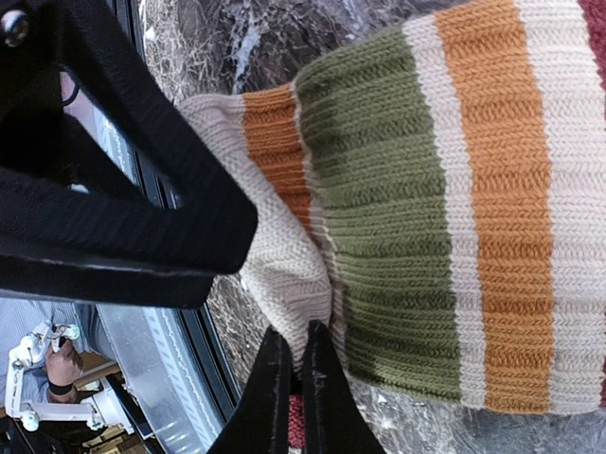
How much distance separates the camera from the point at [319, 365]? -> 6.0 centimetres
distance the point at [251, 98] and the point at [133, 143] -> 3.9 centimetres
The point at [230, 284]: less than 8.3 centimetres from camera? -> no
